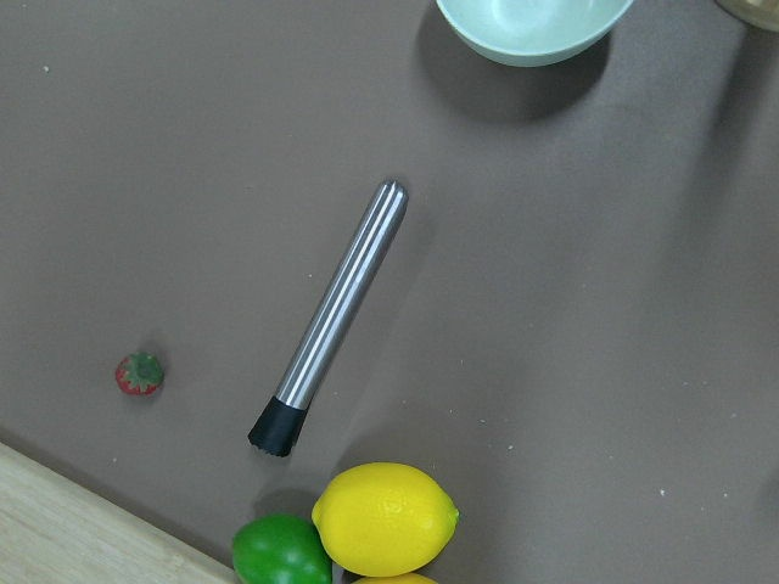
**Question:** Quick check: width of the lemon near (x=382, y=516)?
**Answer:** 0.074 metres

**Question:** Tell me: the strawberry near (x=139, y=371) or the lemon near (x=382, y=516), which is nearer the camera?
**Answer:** the lemon

